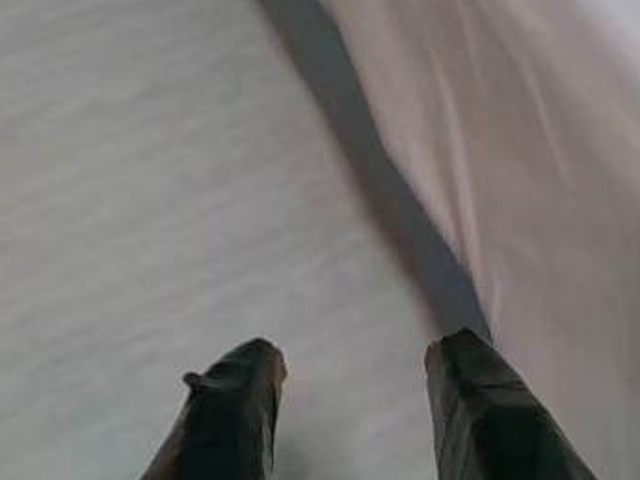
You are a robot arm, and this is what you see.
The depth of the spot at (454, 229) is 50.3 centimeters.
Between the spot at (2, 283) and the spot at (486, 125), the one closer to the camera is the spot at (486, 125).
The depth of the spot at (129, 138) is 86.5 centimeters.
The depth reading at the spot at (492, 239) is 46.2 centimeters.
